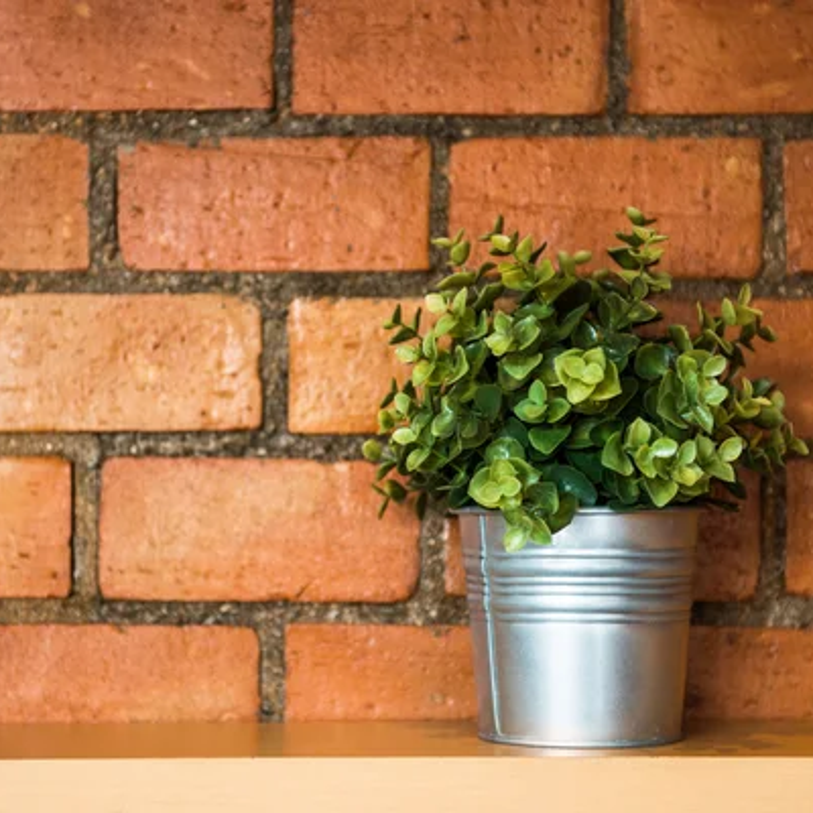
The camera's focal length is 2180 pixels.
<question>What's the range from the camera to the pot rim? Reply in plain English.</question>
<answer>About 107.6 cm from the camera.</answer>
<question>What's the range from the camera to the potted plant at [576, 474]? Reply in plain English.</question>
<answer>About 108.2 cm from the camera.</answer>
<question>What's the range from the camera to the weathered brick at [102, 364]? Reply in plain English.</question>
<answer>About 122.3 cm from the camera.</answer>
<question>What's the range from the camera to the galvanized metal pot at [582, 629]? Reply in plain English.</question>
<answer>About 108.1 cm from the camera.</answer>
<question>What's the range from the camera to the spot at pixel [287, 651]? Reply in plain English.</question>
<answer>About 121.9 cm from the camera.</answer>
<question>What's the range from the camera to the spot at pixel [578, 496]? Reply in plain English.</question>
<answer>About 107.7 cm from the camera.</answer>
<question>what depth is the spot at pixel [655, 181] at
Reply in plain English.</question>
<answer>Approximately 123.1 cm.</answer>
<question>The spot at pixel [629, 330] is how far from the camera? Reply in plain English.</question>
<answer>Estimated at 114.2 cm.</answer>
